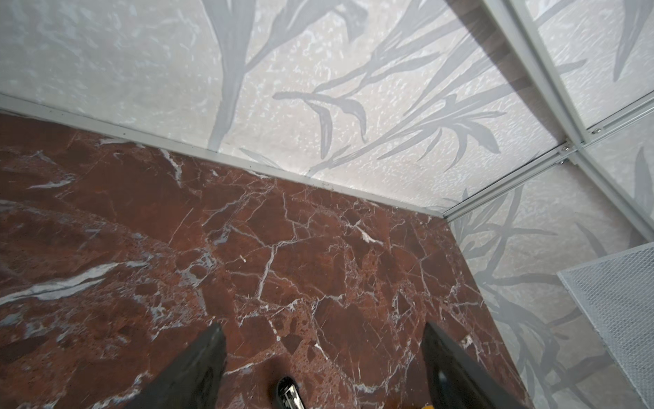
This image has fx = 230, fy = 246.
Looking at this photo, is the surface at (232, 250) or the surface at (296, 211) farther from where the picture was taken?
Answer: the surface at (296, 211)
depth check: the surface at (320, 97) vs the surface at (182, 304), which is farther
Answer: the surface at (320, 97)
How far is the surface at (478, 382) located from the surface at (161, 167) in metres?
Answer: about 0.401 metres
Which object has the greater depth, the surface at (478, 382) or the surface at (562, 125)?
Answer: the surface at (562, 125)
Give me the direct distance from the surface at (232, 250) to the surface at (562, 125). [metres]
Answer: about 0.721 metres
